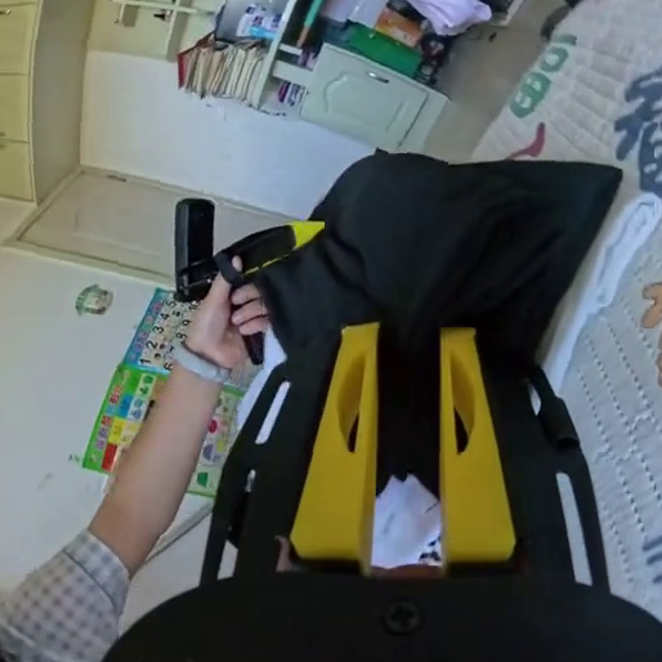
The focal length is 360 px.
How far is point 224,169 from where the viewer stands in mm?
2242

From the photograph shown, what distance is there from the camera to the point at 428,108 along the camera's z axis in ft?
4.982

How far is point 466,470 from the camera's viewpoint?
67mm

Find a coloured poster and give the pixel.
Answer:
(135, 393)

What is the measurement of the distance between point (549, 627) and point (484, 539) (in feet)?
0.068

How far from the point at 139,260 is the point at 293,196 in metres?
1.075

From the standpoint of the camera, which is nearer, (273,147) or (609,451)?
(609,451)

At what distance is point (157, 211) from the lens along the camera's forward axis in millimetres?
2214

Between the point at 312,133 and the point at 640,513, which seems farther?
the point at 312,133

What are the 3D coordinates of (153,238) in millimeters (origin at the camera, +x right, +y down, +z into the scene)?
(-1100, -552, 2080)

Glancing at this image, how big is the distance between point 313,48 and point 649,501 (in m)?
1.930

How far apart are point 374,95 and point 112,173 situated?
1921 millimetres

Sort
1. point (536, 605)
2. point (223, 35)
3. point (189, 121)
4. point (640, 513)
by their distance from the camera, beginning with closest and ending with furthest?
point (536, 605) → point (640, 513) → point (223, 35) → point (189, 121)

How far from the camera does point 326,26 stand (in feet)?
4.519

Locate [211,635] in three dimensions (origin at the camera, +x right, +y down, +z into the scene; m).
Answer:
(-0.021, 0.046, 0.043)

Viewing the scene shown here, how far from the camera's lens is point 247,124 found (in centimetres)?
198.1

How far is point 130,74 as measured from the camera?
5.611ft

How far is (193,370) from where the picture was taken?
1.240 ft
